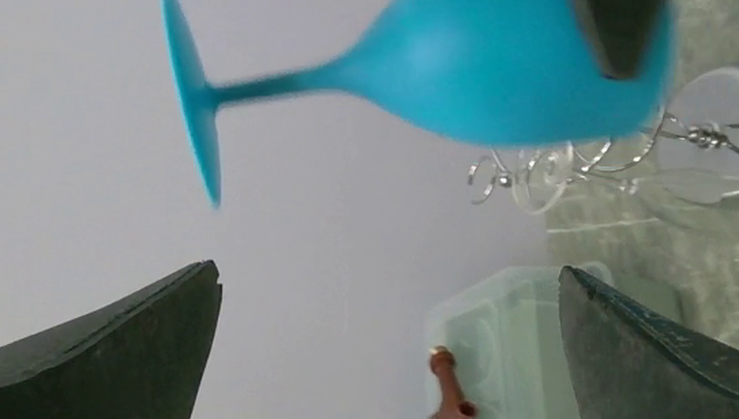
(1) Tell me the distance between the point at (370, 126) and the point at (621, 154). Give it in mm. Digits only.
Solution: 324
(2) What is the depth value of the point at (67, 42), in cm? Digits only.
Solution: 69.3
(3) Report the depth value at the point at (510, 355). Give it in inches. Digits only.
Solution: 20.3
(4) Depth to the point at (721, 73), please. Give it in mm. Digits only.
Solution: 560
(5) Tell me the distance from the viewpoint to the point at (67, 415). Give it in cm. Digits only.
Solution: 8.8
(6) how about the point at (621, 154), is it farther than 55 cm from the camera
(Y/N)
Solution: Y.
